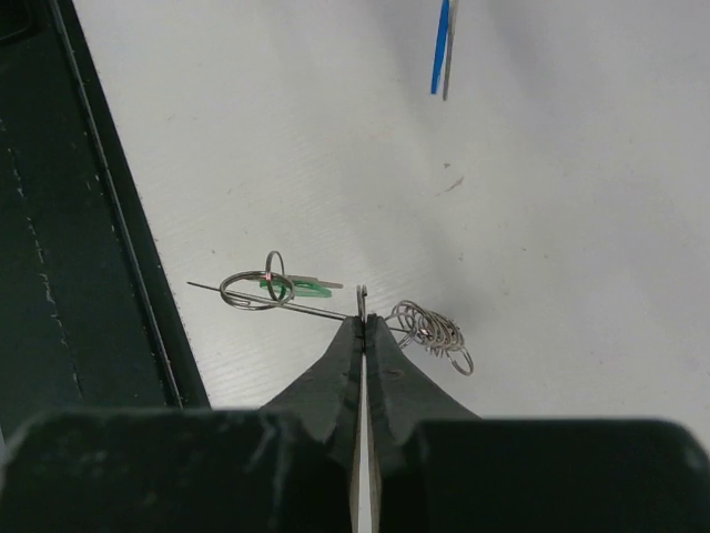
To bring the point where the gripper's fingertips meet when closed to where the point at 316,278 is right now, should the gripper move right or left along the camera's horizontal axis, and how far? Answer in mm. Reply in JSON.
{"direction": "left", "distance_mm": 32}

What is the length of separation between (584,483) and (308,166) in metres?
0.36

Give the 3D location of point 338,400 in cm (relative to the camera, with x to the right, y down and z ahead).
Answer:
(-0.3, 2.4, 8.4)

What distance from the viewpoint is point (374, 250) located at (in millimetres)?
362

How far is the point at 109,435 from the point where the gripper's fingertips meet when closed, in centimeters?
11.8

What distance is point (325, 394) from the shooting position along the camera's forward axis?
0.09 meters

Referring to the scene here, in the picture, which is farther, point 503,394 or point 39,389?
point 39,389

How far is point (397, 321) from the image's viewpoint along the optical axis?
0.35 meters

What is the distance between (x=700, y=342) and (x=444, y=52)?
28.9 cm

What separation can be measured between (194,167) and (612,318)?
33.8 centimetres

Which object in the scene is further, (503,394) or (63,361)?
(63,361)

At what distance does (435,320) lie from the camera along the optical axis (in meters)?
0.34

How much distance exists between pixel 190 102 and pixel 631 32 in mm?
354

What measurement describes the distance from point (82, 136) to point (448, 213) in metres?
0.30

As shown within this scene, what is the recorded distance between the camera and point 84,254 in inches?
15.12

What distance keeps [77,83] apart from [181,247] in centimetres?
17.3

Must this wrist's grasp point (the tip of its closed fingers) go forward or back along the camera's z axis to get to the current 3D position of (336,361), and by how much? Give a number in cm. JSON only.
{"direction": "back", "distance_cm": 4.3}

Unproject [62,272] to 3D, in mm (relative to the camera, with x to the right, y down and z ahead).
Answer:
(-231, 5, 383)

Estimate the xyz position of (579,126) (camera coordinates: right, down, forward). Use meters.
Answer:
(0.172, -0.107, 0.361)

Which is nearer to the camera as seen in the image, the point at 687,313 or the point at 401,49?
the point at 687,313

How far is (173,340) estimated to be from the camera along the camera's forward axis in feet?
1.22

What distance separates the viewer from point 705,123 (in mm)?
353

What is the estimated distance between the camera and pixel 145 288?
0.38m

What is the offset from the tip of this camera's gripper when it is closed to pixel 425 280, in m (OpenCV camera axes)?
(0.049, -0.009, 0.207)

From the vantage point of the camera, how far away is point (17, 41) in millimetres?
412
